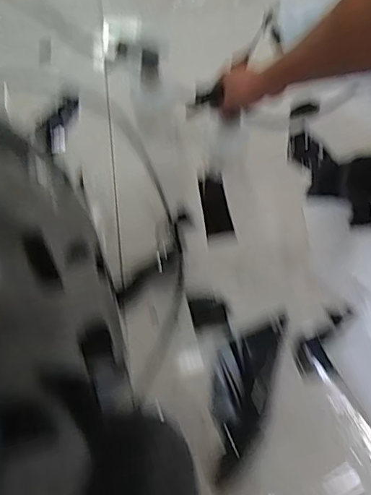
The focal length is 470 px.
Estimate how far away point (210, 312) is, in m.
0.91
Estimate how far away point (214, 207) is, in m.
0.96
